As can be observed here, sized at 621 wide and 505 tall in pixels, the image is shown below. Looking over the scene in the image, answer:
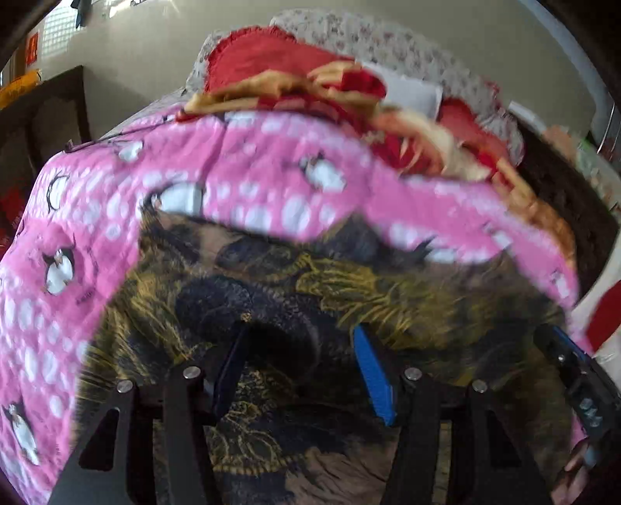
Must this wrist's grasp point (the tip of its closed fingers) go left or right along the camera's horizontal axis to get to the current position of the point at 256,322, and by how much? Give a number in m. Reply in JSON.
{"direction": "left", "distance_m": 0.021}

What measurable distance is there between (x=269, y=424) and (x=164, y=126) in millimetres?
296

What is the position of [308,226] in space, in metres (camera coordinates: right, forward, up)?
(0.005, 0.149, 0.025)

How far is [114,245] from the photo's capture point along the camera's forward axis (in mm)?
135

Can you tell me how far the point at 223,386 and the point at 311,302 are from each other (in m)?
0.06

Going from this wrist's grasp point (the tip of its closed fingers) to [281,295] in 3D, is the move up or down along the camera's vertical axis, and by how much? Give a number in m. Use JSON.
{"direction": "up", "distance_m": 0.020}

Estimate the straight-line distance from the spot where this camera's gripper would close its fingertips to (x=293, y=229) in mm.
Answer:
61

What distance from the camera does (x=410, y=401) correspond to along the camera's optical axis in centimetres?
6.2

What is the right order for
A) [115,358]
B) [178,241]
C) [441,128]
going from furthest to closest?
[441,128] > [178,241] > [115,358]

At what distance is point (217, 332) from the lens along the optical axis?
0.365ft

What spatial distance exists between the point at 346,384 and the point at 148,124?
0.46 m

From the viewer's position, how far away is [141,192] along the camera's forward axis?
0.15m

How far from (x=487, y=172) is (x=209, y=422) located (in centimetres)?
45.1

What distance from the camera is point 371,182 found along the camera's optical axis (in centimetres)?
18.2

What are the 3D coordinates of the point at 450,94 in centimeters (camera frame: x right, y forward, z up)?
(51.9, 53.3, 59.1)

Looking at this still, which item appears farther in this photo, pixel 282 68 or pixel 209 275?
pixel 282 68

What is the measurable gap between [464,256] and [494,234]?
0.07 meters

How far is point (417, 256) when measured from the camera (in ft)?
0.47

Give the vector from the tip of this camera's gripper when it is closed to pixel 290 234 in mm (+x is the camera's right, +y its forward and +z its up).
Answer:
(-6, 19, 54)

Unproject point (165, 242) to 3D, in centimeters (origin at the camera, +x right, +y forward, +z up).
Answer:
(-8.1, 12.6, 1.4)

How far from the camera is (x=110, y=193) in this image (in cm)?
14.6

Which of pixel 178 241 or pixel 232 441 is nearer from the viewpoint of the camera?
pixel 232 441

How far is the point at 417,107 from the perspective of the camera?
1.678 ft

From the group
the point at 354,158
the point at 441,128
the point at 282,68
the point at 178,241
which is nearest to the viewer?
the point at 178,241

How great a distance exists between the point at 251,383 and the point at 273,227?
94 millimetres

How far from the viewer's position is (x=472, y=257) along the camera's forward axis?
15.1 centimetres

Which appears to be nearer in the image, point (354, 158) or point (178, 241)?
point (178, 241)
